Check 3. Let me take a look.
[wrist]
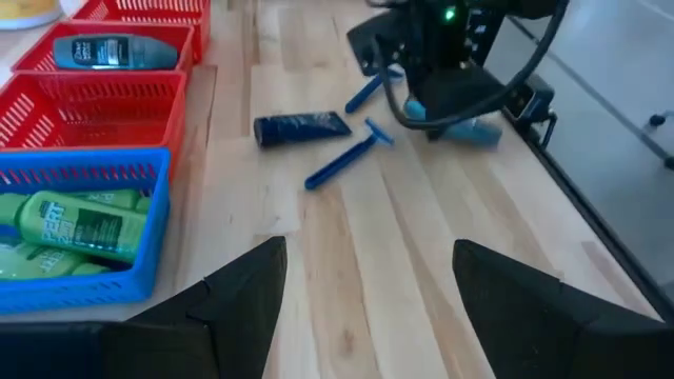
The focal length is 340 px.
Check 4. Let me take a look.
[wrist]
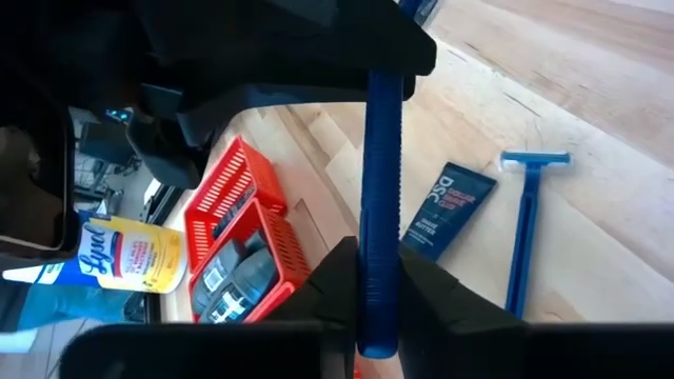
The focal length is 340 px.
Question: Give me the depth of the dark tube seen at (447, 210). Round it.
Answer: About 10 inches.

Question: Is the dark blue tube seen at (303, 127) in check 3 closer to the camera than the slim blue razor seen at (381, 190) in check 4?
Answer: No.

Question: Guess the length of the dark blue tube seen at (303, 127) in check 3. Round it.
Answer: About 4 inches.

